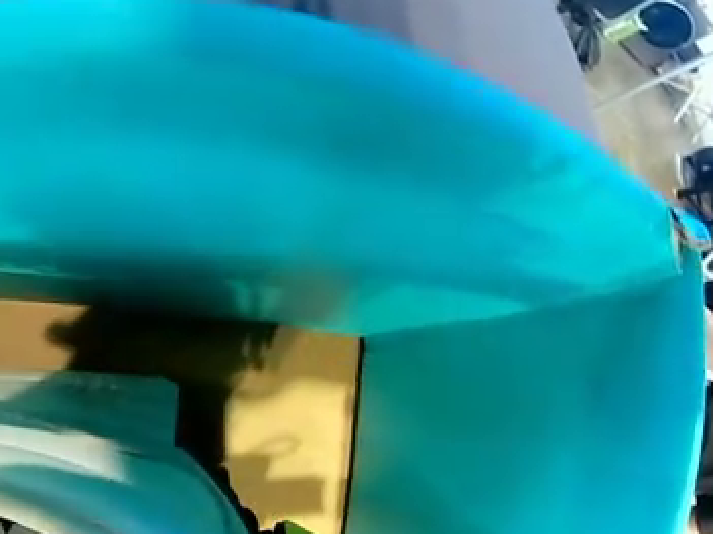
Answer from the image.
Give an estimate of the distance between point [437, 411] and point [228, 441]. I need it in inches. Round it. roughly 3 inches
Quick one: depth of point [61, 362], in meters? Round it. roughly 0.13 meters
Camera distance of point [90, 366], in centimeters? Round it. roughly 13 centimeters
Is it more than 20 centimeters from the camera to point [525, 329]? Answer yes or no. no
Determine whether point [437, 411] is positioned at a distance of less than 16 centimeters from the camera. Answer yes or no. yes
